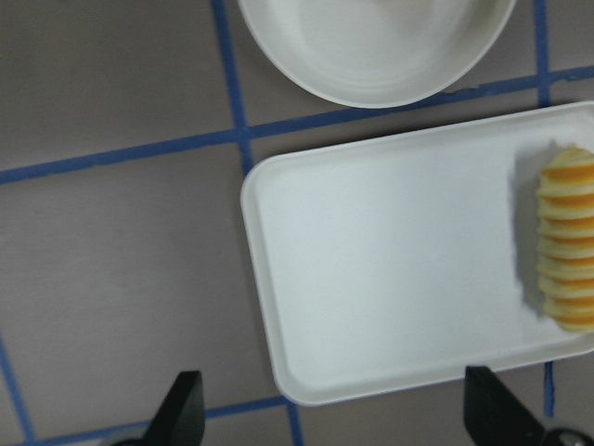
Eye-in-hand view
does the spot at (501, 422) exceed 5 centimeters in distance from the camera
yes
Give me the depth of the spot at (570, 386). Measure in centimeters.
40.6 centimeters
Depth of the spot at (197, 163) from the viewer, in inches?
13.4 inches
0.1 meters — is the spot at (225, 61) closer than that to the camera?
no
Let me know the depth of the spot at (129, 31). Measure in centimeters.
31.6 centimeters
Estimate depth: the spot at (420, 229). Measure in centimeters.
36.1 centimeters
